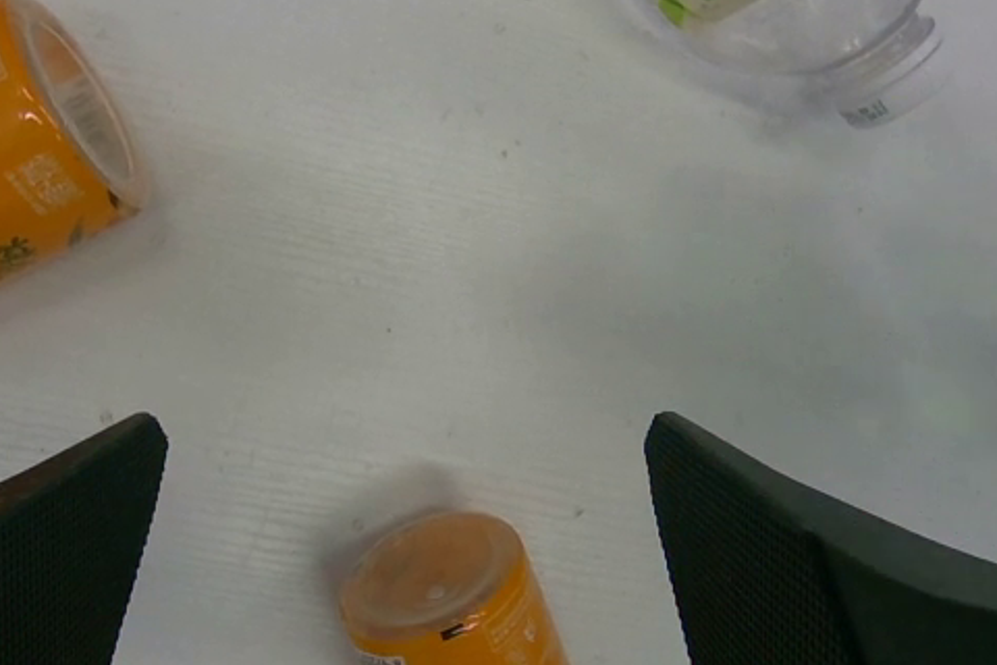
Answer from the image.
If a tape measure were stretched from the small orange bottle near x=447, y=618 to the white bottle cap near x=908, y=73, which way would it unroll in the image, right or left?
right
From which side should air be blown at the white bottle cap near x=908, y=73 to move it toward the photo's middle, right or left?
right
